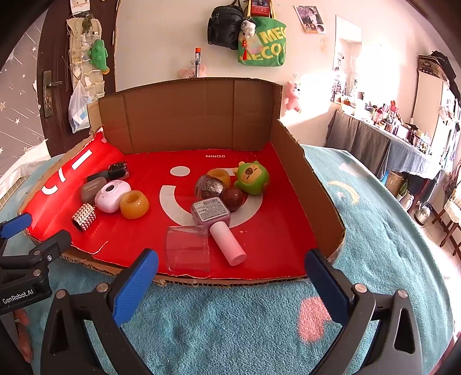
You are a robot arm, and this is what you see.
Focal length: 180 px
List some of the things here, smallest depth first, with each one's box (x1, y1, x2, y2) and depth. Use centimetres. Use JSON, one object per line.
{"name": "clear plastic box", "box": [165, 226, 210, 272], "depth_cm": 14.6}
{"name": "pink nail polish bottle", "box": [191, 197, 247, 266], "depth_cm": 17.3}
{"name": "yellow ring", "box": [120, 190, 150, 220], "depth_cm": 17.6}
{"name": "pink toy camera", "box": [95, 180, 131, 213], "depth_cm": 17.6}
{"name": "brown round ball", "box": [220, 187, 244, 212], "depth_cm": 19.4}
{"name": "green bear toy", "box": [233, 161, 269, 195], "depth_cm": 21.2}
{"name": "yellow ring", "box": [207, 168, 231, 188], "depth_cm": 23.5}
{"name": "red cardboard box", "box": [20, 78, 345, 285], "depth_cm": 30.6}
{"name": "pink plush toy", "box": [178, 64, 207, 78], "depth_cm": 97.6}
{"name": "pink plush toy", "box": [284, 81, 301, 113], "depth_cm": 104.0}

